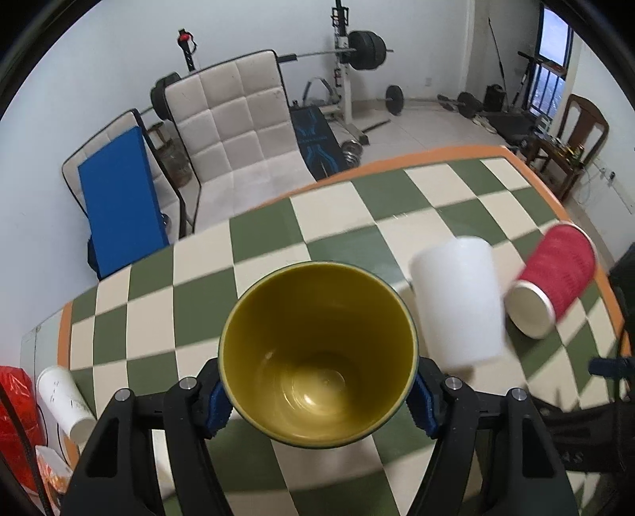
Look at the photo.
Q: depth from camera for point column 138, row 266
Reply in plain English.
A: The distance between the lens and point column 138, row 266 is 26.4 cm.
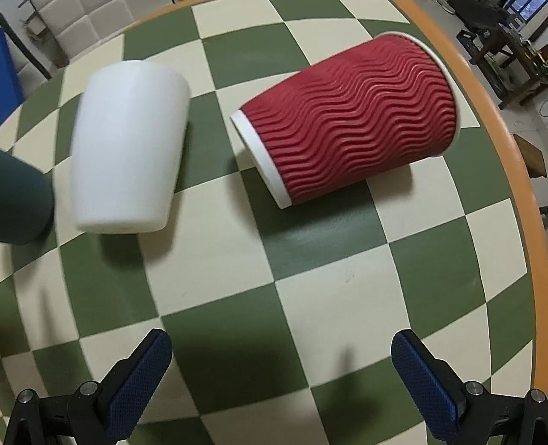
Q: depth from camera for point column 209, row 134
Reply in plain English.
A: The distance between the lens and point column 209, row 134 is 17.5 cm.
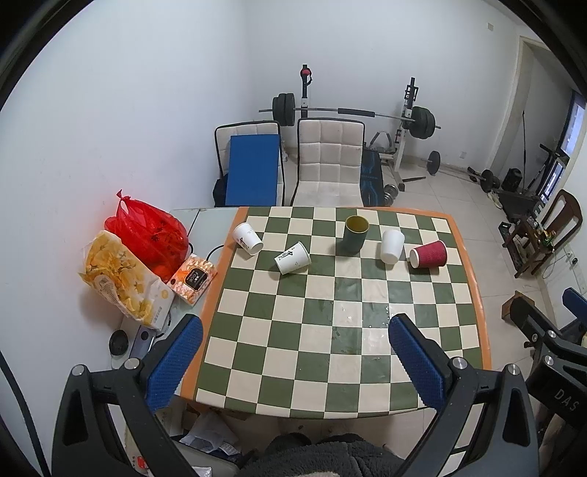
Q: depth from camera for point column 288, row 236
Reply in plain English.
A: The distance between the lens and point column 288, row 236 is 74.2 cm.
